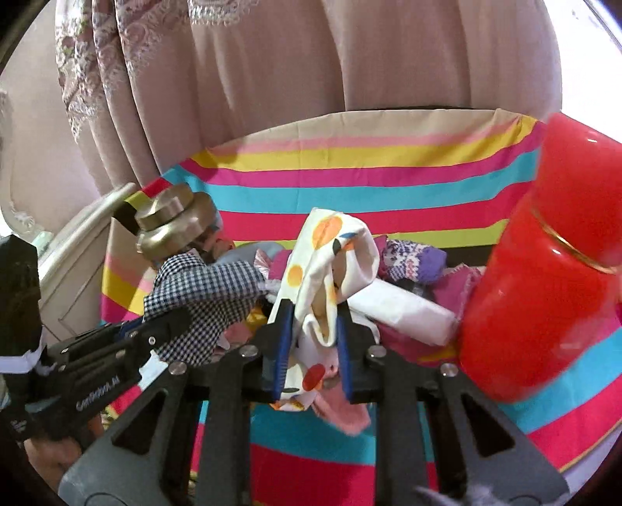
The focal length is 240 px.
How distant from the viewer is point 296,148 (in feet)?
1.639

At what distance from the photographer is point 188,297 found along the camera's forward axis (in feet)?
0.485

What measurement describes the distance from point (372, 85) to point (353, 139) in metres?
0.127

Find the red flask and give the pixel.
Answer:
[551,265]

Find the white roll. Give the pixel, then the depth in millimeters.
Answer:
(404, 311), 207 millimeters

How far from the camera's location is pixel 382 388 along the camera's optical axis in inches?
2.47

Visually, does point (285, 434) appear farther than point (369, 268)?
Yes

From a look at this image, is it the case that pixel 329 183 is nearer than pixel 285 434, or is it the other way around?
pixel 285 434

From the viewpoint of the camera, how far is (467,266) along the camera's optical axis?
266mm

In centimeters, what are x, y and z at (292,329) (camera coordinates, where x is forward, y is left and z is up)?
(10.7, 1.0, -4.1)

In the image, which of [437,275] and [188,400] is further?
[437,275]

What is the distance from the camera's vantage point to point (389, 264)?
10.77 inches

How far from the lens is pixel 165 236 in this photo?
0.857ft

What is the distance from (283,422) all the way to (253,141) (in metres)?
0.542

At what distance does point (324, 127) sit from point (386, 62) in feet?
0.648

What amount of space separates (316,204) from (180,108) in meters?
0.410

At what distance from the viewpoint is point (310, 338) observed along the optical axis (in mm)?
109

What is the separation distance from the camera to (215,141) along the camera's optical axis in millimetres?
535

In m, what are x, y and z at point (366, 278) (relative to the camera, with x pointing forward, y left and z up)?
(0.113, -0.025, -0.017)

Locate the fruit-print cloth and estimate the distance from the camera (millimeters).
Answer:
(326,249), 111 millimeters
